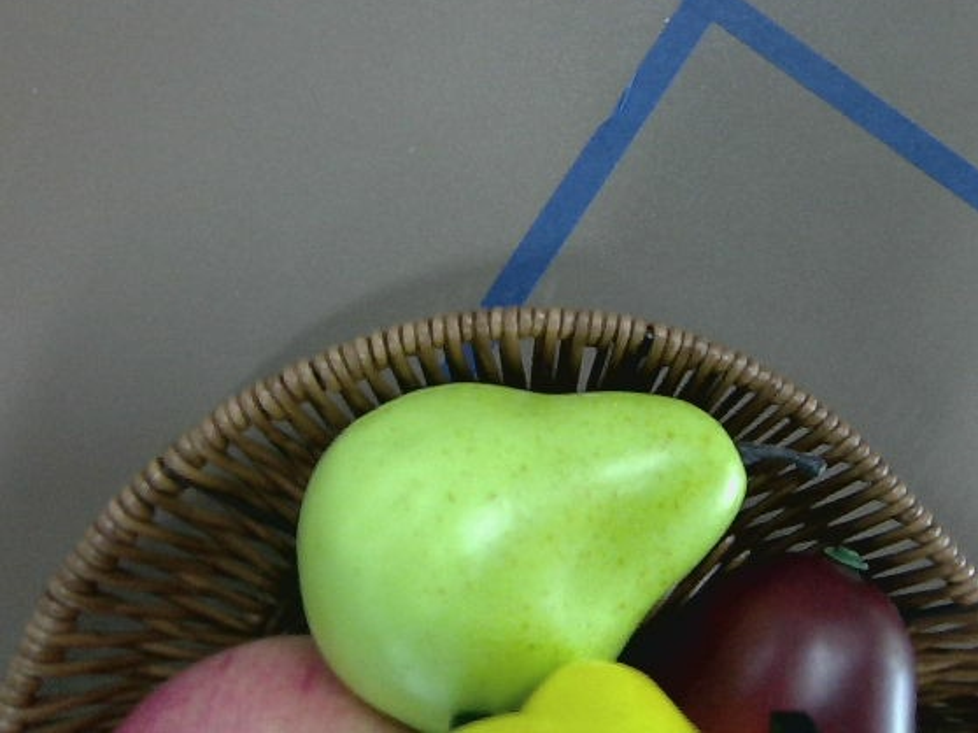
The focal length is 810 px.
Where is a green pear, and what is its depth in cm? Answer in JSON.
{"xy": [493, 535], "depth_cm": 14.5}
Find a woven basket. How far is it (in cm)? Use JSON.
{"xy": [181, 574], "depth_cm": 18.8}
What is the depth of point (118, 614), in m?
0.18
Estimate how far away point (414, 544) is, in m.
0.14
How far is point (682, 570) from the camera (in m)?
0.16
